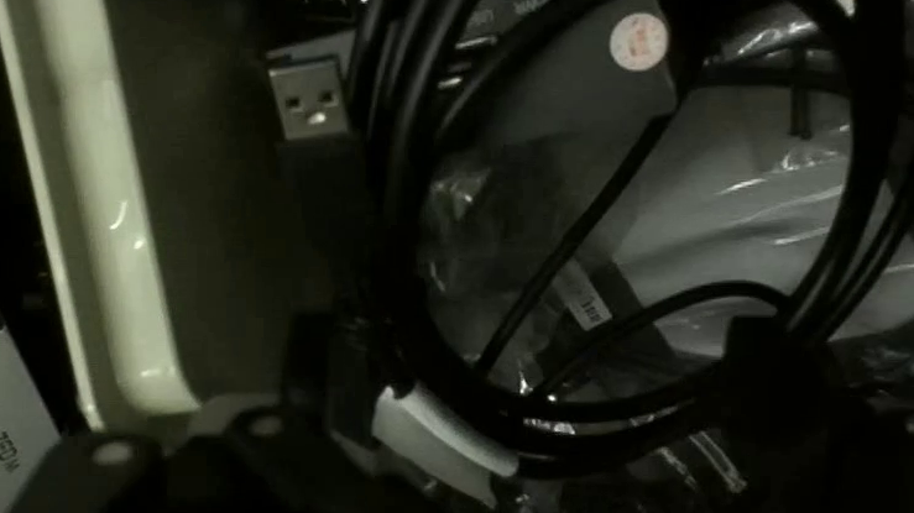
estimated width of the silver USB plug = 13 mm.
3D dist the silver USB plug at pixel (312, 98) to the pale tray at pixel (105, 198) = 44 mm.
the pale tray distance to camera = 176 mm.
